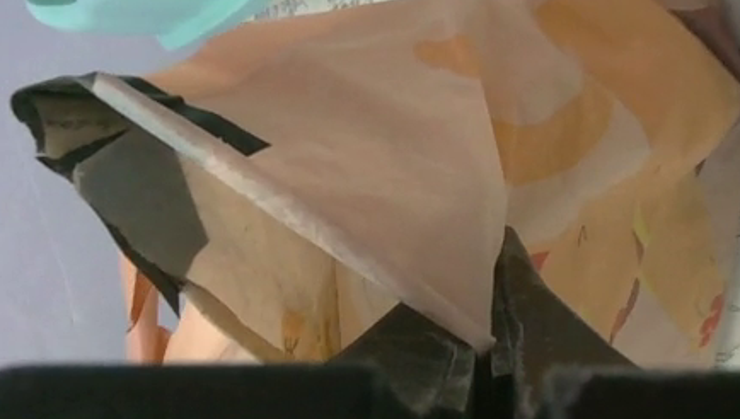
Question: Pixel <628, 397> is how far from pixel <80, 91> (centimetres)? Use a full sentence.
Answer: Taking depth into account, pixel <80, 91> and pixel <628, 397> are 13.8 centimeters apart.

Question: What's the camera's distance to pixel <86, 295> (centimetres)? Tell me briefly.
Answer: The scene depth at pixel <86, 295> is 77.3 centimeters.

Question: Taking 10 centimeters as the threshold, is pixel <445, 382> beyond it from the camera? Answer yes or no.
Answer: no

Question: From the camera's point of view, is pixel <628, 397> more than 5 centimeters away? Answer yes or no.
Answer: no

